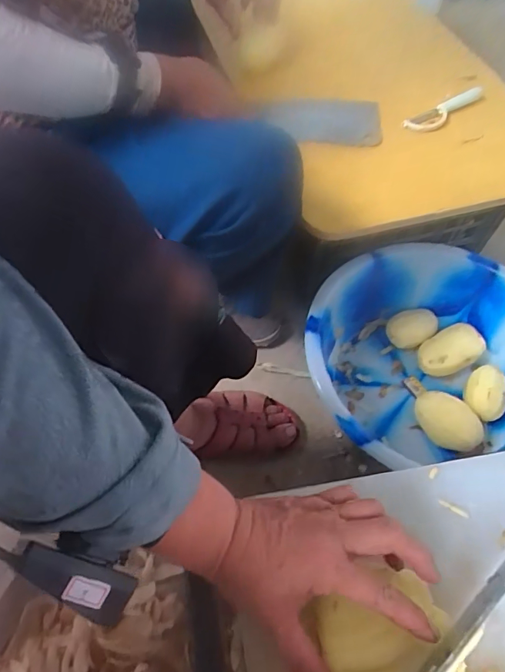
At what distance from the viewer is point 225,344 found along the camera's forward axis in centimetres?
47.6

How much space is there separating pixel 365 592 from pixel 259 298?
38.7cm

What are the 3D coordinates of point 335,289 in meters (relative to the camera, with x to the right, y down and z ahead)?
(0.125, -0.070, 0.696)

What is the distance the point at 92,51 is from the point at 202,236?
0.185 metres

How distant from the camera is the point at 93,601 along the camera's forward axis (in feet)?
0.860

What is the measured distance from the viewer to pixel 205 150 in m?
0.425

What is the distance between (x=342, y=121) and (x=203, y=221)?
31.4 cm

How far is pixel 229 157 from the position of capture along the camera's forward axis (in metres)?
0.411

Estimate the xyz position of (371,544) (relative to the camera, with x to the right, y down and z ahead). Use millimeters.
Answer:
(80, 140, 308)

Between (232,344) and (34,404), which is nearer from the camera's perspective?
(34,404)

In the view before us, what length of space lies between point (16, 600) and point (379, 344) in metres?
0.611

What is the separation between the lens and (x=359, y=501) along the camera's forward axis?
331mm

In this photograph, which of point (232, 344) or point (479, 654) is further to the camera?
point (232, 344)

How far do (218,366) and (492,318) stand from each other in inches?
19.50

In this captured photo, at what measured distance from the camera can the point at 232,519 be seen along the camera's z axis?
314mm

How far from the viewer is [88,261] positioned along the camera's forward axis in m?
0.391

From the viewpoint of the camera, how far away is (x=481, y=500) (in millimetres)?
376

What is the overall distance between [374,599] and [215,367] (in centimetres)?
26.9

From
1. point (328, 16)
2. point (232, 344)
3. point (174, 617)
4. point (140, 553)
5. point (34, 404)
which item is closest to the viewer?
point (34, 404)

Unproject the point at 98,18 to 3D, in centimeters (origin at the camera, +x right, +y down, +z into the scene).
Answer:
(-15.8, -32.8, 47.6)

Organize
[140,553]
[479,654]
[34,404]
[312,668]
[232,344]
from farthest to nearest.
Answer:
[140,553] → [232,344] → [479,654] → [312,668] → [34,404]

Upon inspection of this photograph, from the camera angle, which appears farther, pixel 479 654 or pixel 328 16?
pixel 328 16

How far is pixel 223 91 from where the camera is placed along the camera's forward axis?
0.523m
